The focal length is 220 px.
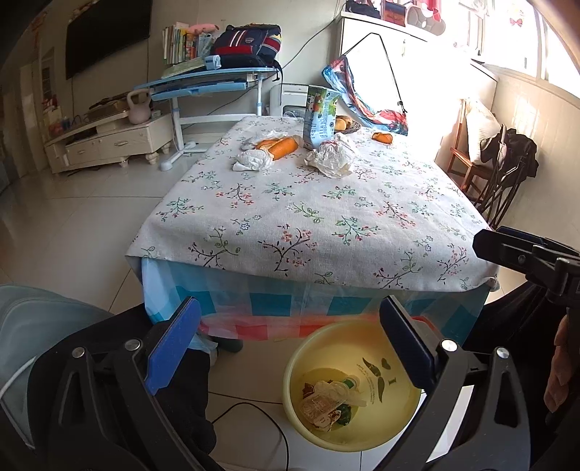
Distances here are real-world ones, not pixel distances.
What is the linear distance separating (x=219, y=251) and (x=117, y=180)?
4.902 ft

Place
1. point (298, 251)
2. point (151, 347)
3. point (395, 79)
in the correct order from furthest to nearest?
point (395, 79) → point (298, 251) → point (151, 347)

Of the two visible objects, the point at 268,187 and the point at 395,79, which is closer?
the point at 268,187

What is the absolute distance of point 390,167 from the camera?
1.247 feet

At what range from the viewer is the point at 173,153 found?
139.9cm

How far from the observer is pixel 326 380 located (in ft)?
1.468

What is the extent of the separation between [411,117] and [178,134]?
61.68 inches

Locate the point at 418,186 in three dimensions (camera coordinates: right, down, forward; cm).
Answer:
(21.9, -8.3, 32.7)

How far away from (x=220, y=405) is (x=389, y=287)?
18.69 inches

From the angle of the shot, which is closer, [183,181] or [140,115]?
[183,181]

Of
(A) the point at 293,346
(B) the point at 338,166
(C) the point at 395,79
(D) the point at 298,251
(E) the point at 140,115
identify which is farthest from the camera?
(E) the point at 140,115

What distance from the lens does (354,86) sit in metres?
1.024

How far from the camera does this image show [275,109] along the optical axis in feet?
3.870

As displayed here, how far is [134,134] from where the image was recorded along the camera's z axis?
112.2 centimetres

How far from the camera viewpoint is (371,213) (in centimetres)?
25.6

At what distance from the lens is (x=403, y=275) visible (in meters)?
0.221

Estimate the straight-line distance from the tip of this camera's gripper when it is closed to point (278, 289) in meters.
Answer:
0.145

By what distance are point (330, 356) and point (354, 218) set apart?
33.1cm

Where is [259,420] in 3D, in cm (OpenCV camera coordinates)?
(-6.8, 42.9, 38.4)

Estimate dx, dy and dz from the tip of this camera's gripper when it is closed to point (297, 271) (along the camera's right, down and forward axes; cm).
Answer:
(0.9, 0.2, 9.5)

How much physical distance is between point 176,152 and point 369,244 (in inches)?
61.13

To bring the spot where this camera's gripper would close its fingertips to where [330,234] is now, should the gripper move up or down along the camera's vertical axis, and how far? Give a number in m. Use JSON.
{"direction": "up", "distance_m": 0.036}

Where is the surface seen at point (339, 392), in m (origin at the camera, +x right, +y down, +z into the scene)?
(0.111, 0.344, 0.391)

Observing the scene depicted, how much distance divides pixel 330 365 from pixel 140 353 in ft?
1.681

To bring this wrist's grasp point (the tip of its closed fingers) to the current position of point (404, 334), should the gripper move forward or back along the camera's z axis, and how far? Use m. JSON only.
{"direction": "back", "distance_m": 0.053}

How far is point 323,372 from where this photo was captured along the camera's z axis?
1.517 ft

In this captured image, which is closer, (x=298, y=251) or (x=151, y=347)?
(x=151, y=347)
